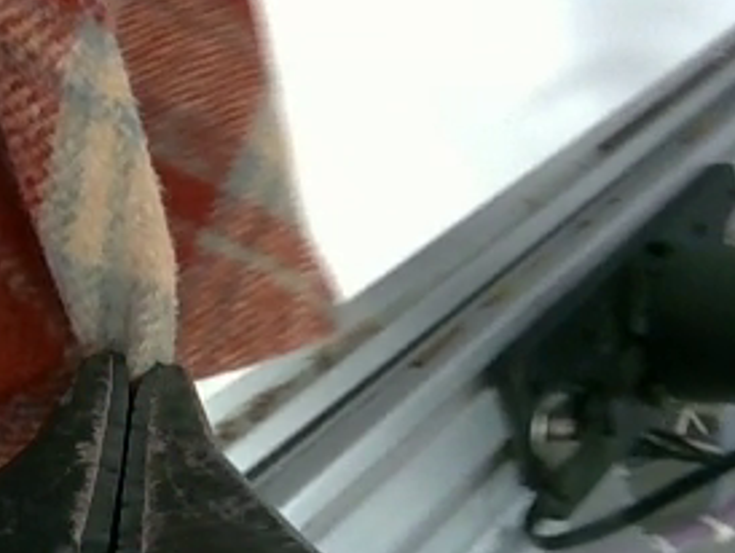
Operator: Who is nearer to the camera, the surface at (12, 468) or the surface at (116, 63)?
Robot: The surface at (12, 468)
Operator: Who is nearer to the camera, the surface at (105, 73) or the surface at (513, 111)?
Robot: The surface at (105, 73)
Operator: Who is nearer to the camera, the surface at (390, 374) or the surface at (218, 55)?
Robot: The surface at (218, 55)
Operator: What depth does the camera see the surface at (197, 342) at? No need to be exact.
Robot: About 227 millimetres
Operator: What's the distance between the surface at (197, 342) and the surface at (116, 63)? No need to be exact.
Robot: About 95 millimetres
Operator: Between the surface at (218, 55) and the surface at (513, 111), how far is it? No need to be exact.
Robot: About 183 millimetres
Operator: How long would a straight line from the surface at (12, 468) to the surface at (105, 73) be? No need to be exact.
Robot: About 64 millimetres
